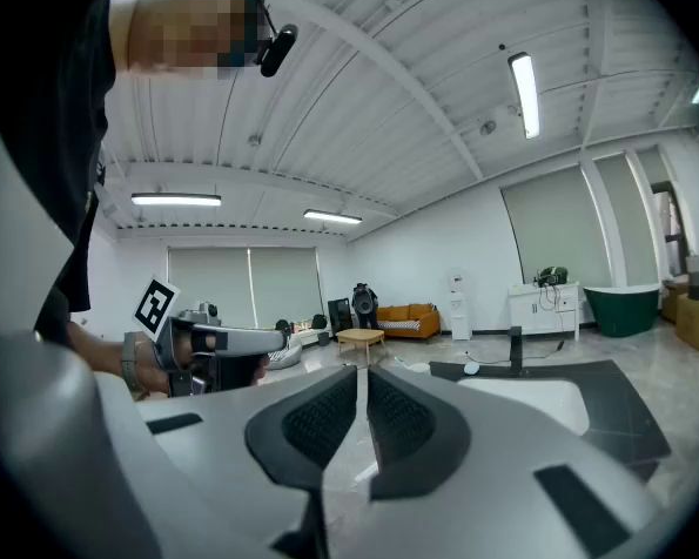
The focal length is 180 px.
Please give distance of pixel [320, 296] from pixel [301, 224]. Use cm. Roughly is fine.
Just about 190 cm.
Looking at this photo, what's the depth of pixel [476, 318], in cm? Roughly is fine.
The camera is 271 cm from pixel [476, 318].
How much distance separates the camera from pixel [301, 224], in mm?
3994 mm.
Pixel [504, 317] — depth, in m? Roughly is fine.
I'd estimate 2.34 m.
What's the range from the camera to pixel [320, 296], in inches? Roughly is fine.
Around 186 in.
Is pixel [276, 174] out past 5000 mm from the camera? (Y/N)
N
